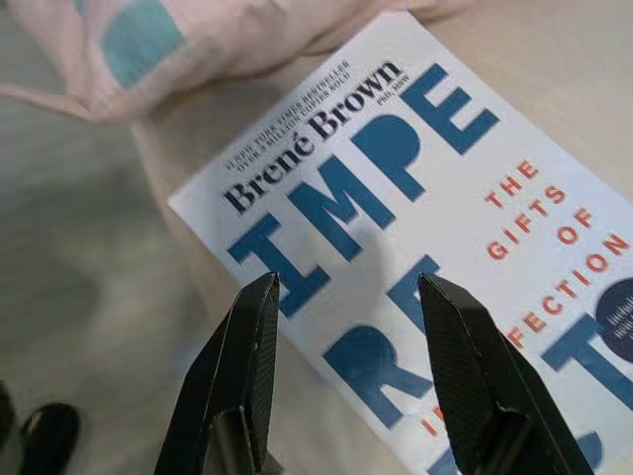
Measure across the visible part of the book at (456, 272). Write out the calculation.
Actual span ≈ 13.5 cm
Edges: (332, 384), (578, 163)
Span in pixels = √((578 − 332)² + (384 − 163)²) = 331 px
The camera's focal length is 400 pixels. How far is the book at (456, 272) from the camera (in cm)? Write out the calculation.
Distance = focal length × actual span ÷ span in pixels = 400 × 13.5 ÷ 331 = 16.3 cm
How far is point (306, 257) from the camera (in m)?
0.168
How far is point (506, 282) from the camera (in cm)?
15.6
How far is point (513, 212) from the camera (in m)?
0.163
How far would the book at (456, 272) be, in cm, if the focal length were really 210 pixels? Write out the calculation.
Distance = focal length × actual span ÷ span in pixels = 210 × 13.5 ÷ 331 = 8.6 cm
